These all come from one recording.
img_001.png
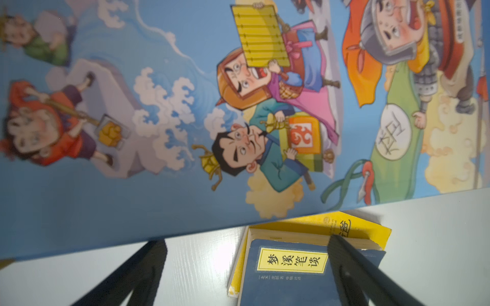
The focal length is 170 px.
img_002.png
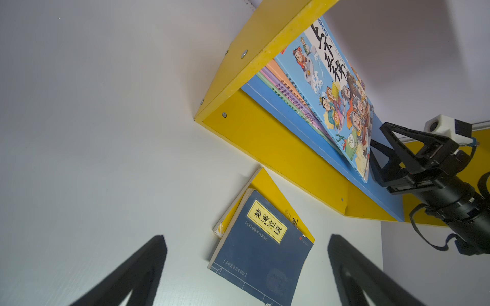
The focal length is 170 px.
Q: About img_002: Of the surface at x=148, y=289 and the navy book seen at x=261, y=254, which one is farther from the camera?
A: the navy book seen at x=261, y=254
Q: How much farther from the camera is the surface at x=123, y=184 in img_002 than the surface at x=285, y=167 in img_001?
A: 15.1 centimetres
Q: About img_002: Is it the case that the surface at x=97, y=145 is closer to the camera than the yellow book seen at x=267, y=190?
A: yes
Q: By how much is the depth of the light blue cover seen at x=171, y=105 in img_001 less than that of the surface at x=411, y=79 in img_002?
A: 45.6 centimetres
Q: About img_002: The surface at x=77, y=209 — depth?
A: 19.4 centimetres
